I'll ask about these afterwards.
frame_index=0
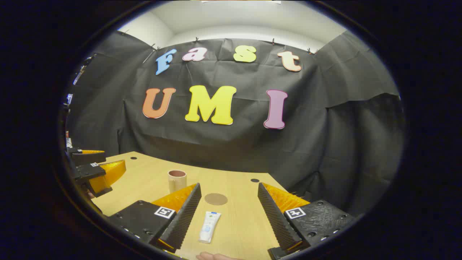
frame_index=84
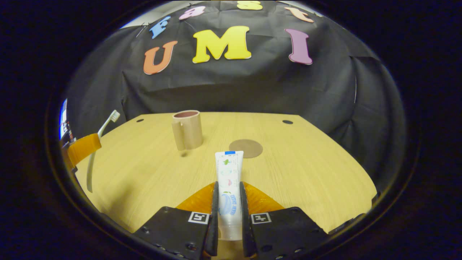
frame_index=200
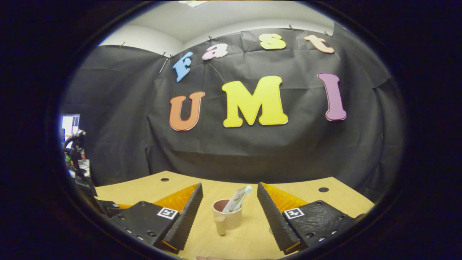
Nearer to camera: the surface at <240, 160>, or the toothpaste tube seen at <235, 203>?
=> Looks like the toothpaste tube seen at <235, 203>.
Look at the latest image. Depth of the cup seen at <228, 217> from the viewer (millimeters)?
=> The cup seen at <228, 217> sits about 218 millimetres away.
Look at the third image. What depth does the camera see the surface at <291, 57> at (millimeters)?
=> 525 millimetres.
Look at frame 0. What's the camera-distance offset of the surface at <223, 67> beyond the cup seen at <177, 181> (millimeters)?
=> The surface at <223, 67> is farther by 456 millimetres.
